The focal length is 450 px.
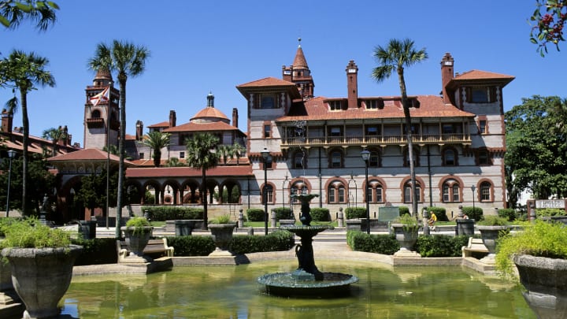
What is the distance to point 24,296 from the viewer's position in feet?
25.7

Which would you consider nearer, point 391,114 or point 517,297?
point 517,297

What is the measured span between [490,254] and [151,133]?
61852 millimetres

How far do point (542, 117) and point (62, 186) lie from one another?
5765 cm

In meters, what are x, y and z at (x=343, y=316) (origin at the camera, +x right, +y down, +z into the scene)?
(1.32, 3.42, 9.86)

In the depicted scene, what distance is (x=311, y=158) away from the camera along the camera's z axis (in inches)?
1962

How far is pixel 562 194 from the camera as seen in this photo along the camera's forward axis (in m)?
47.4

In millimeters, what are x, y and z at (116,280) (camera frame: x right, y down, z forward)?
(-5475, 3987, 14844)

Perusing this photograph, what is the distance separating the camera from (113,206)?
4931 centimetres

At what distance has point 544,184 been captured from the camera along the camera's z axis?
47.2 meters

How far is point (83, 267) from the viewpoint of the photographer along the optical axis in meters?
15.9

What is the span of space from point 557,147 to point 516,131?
5.50 meters

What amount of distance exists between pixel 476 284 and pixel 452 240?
5347 millimetres

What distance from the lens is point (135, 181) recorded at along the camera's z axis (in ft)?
172

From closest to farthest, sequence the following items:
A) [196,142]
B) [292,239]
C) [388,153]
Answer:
[292,239] → [196,142] → [388,153]

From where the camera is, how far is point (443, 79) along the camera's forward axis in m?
52.7

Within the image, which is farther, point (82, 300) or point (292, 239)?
point (292, 239)

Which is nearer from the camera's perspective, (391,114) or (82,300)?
(82,300)

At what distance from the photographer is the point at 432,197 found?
47531 millimetres

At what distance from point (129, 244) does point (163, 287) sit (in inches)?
171

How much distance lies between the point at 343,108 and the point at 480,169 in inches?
635

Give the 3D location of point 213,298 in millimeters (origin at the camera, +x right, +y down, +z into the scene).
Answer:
(-1835, 3629, 11758)

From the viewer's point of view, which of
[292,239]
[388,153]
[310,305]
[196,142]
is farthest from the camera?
[388,153]
